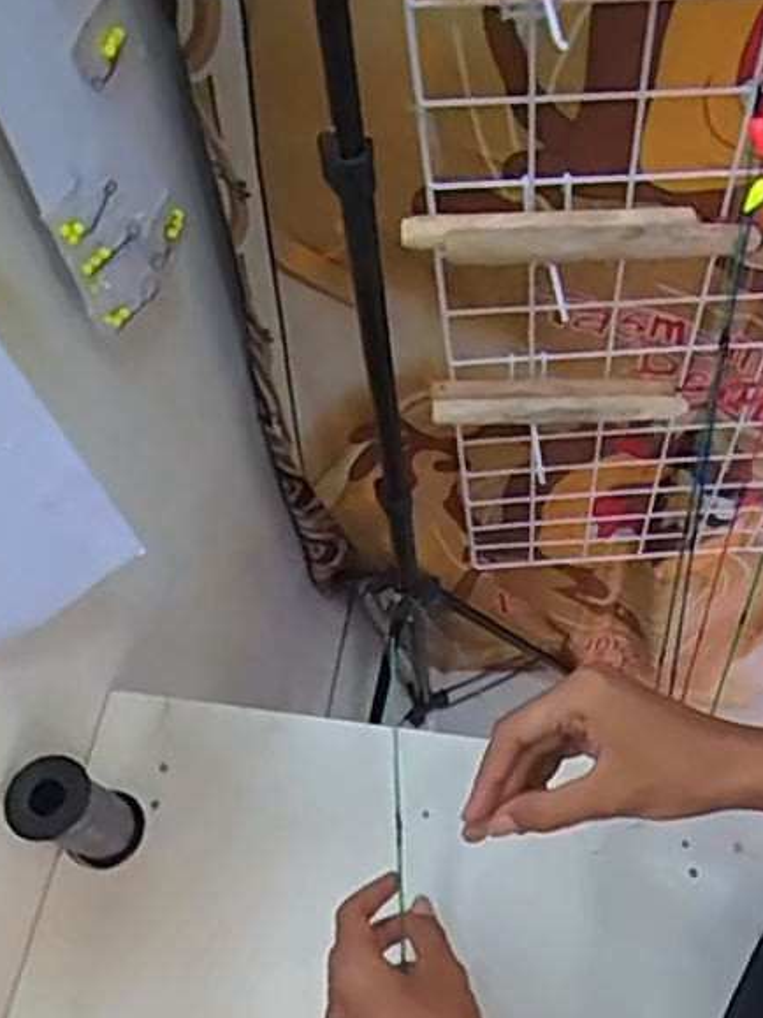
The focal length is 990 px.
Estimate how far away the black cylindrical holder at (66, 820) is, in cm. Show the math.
Endpoints: (9, 781), (142, 840)
True size ≈ 9.4 cm
Size in the image = √((142 − 9)² + (840 − 781)²) = 145 px
Distance from the camera = focal length × true size / size in the image = 990 × 9.4 / 145 = 64.2 cm
